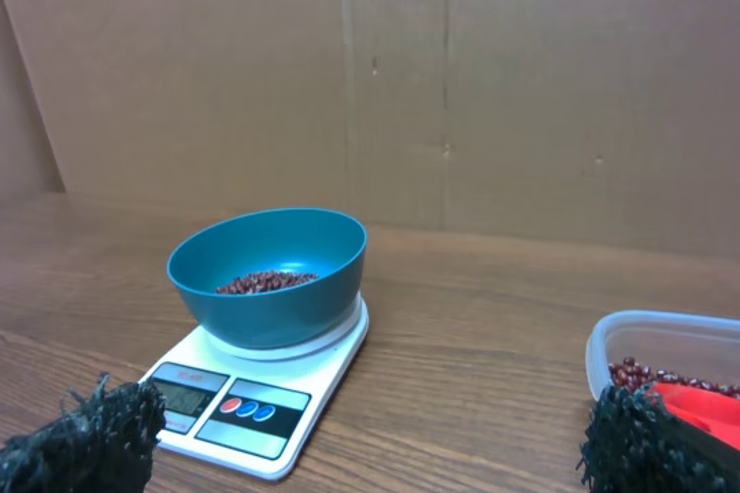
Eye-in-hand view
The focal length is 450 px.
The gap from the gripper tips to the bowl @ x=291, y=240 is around 38.0 centimetres.
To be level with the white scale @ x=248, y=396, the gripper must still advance 18.3 centimetres.
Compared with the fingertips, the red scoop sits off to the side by 19.9 centimetres right.
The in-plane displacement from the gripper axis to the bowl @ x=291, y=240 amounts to 9.4 centimetres left and 11.6 centimetres down.
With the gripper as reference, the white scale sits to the left.
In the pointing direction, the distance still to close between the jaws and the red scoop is 11.7 centimetres.
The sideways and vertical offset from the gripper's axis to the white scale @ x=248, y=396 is 10.0 centimetres left and 17.1 centimetres down.
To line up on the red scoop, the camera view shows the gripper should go down.
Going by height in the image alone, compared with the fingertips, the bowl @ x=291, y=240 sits higher.
